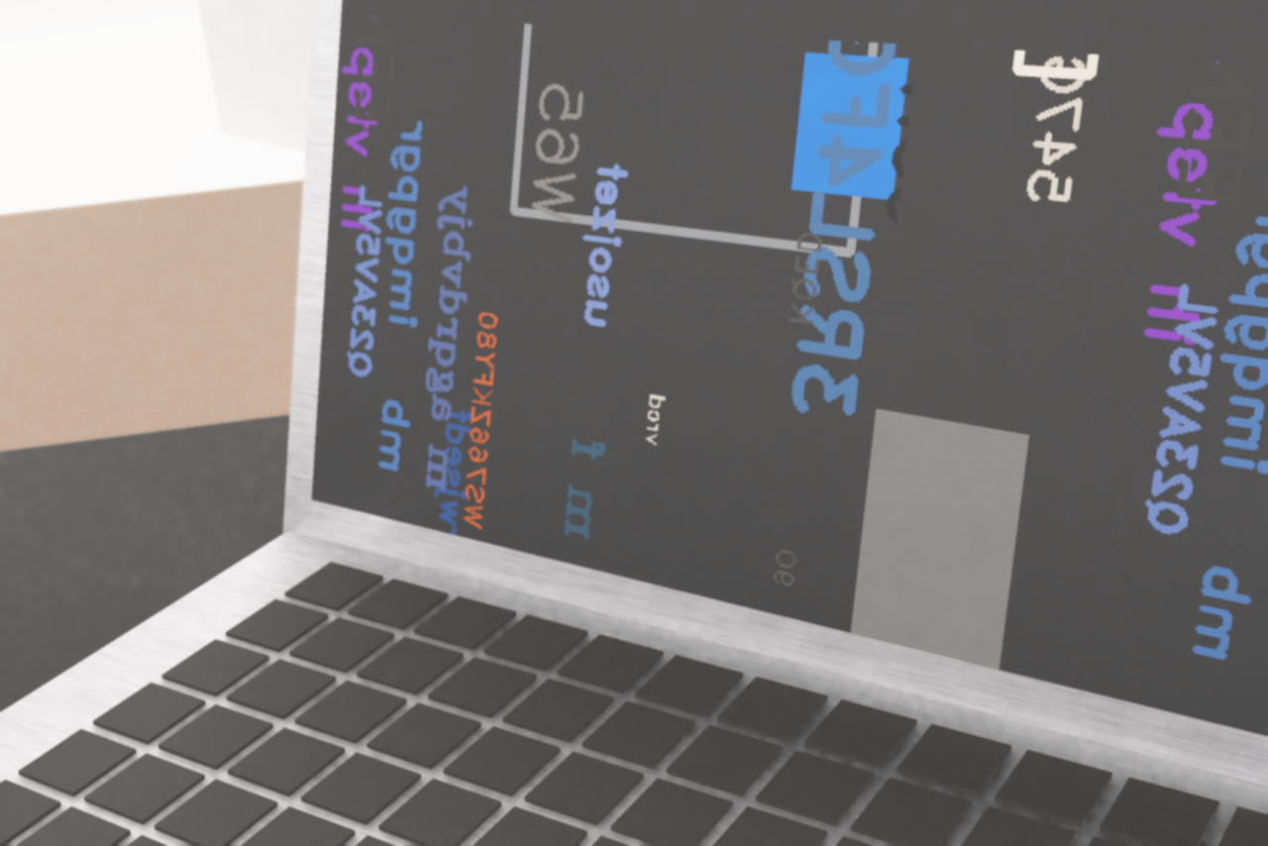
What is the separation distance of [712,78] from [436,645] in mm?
133

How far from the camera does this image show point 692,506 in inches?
14.36

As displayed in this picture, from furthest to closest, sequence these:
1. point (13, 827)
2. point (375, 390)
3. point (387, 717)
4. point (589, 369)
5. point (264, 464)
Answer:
point (264, 464) → point (375, 390) → point (589, 369) → point (387, 717) → point (13, 827)

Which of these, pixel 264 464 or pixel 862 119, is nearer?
pixel 862 119

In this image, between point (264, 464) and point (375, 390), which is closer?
point (375, 390)

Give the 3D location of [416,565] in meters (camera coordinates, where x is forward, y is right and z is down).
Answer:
(0.406, -0.051, 0.033)

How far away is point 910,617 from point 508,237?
0.400 feet

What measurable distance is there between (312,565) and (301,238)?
0.257 ft

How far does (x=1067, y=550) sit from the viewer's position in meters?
0.322

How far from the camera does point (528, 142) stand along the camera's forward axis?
0.379 metres

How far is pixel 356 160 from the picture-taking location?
405 millimetres

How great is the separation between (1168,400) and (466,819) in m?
0.147

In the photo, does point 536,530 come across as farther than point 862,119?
Yes

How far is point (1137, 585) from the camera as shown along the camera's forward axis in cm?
31.6

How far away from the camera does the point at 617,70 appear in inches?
14.37

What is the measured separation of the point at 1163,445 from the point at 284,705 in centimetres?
17.9

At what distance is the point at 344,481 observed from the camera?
416mm

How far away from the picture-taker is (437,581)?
39.9 cm

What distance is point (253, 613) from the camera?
389 mm

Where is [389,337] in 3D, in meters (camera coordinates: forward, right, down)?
(0.405, -0.057, -0.020)

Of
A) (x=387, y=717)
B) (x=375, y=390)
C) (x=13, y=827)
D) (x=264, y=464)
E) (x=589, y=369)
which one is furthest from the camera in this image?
(x=264, y=464)

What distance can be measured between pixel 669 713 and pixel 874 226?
0.338ft

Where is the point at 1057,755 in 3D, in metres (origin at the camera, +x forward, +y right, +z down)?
(0.320, 0.078, 0.061)
